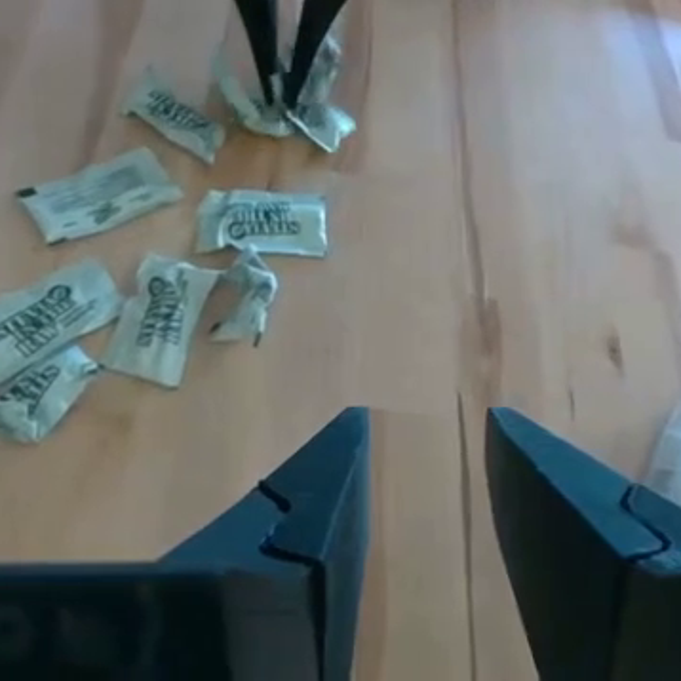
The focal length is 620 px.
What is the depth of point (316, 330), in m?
0.273
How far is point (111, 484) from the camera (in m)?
0.224
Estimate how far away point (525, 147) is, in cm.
36.2
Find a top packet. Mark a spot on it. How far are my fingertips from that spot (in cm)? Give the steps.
Where the fingertips would meet: pixel (441, 440), depth: about 10.9 cm
Top packet: pixel (193, 132), depth: about 30.4 cm
Forward = object depth - fingertip depth = 30.4 - 10.9 = 19.5 cm
Right of the fingertips: about -10.3 cm
Down from the fingertips: about -11.8 cm
Distance = sqrt(forward^2 + right^2 + down^2) = sqrt(19.5^2 + (-10.3)^2 + (-11.8)^2) = 25.0 cm
